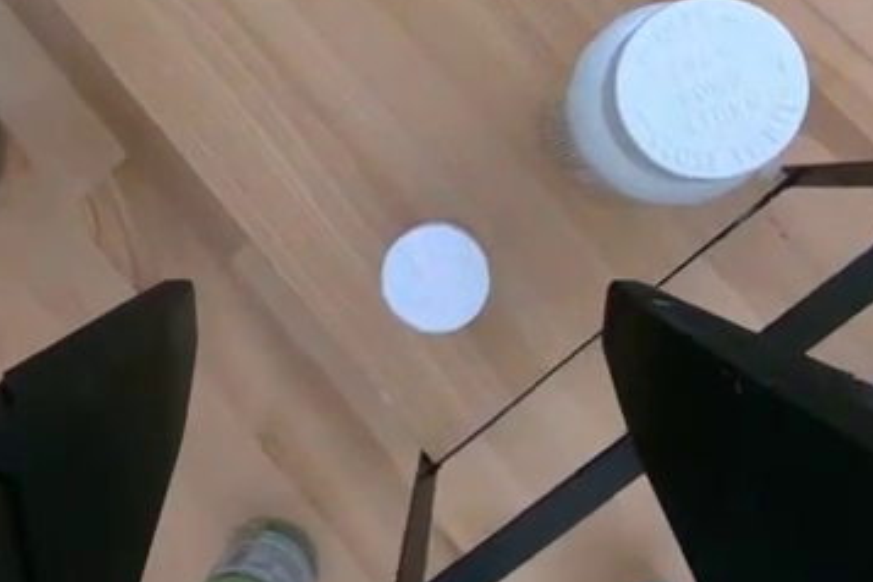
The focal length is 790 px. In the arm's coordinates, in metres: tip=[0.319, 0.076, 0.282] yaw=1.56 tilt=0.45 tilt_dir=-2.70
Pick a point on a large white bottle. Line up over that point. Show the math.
Large white bottle: pixel (688, 96)
Spot straight below the gripper: (467, 248)
Offset right in the image ≈ 0.063 m
Offset up in the image ≈ 0.045 m
Image right, in the arm's axes = (cos(yaw), sin(yaw)) = (cos(1.56), sin(1.56)) = (0.011, 1.000)
Image up, in the arm's axes = (-sin(yaw), cos(yaw)) = (-1.000, 0.011)
Move = offset right × image right + offset up × image up = 0.063 × (0.011, 1.000) + 0.045 × (-1.000, 0.011) = (-0.044, 0.063) m
Goal = tip + move = (0.319, 0.076) + (-0.044, 0.063) = (0.275, 0.139) m
Distance to move = √((-0.044)² + 0.063²) = 0.077 m
Lined up before the move (within 0.02 m)? 0.077 ≥ 0.02, so no
